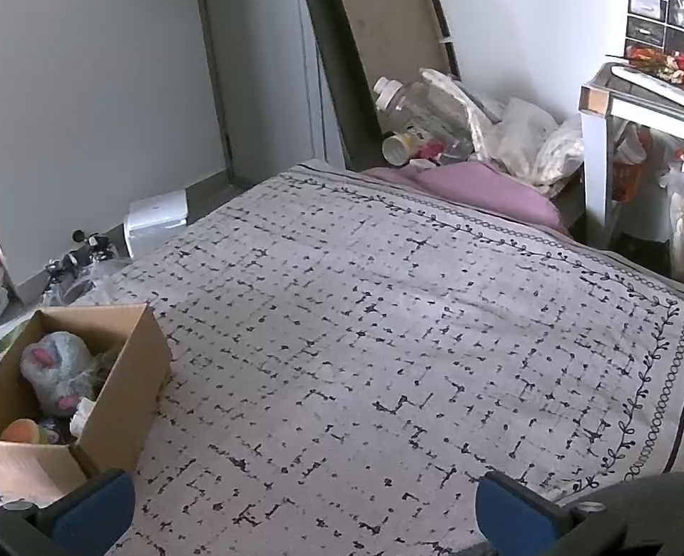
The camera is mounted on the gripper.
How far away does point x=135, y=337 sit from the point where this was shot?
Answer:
Approx. 19.2 in
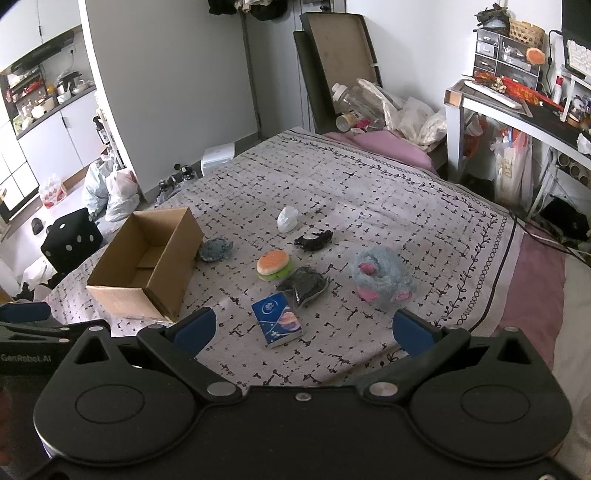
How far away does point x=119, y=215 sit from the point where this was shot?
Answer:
Approx. 54.4 in
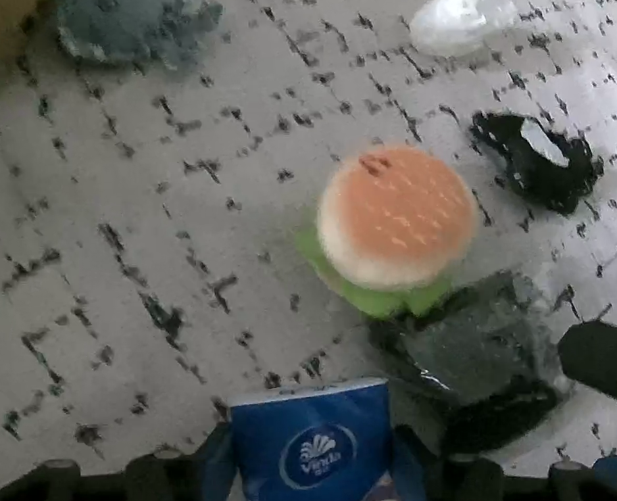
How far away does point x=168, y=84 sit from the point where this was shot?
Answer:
Approx. 7.4 in
